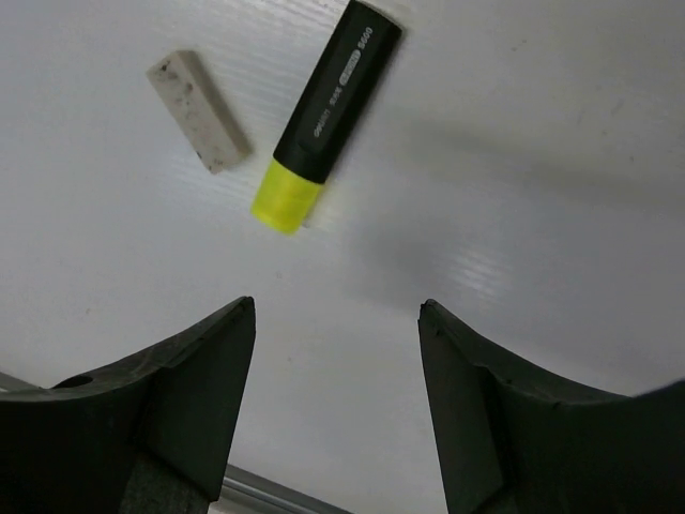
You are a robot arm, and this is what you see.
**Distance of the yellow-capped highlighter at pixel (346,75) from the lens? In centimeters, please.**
17.0cm

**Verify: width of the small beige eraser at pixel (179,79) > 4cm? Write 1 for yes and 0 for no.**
0

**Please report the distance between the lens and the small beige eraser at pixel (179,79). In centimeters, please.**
18.7cm

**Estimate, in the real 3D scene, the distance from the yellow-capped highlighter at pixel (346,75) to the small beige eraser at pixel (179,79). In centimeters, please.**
7.7cm

